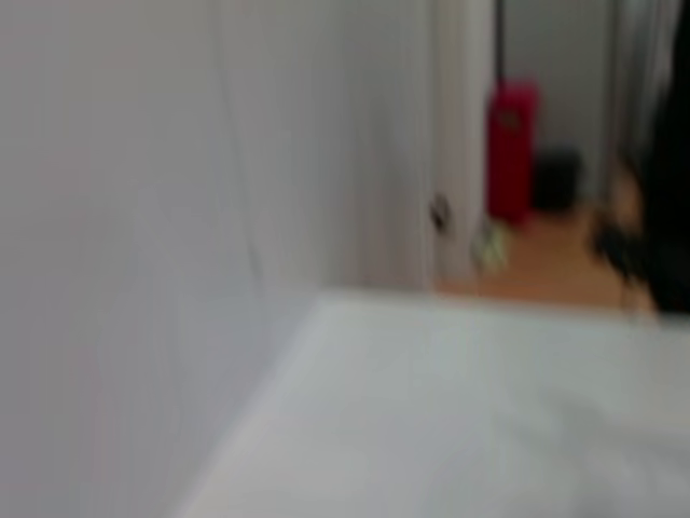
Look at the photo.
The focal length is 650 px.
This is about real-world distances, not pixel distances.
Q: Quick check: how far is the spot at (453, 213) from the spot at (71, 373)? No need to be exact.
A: 1.6m
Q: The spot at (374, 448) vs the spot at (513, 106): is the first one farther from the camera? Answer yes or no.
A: no
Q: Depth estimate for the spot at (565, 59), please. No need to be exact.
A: 2.1m
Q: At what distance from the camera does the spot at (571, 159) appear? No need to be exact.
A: 2.2m
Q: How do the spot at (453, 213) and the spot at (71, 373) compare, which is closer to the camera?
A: the spot at (71, 373)
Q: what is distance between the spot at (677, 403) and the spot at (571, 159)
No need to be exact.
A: 1.7m
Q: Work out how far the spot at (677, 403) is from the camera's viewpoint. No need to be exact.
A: 0.7m
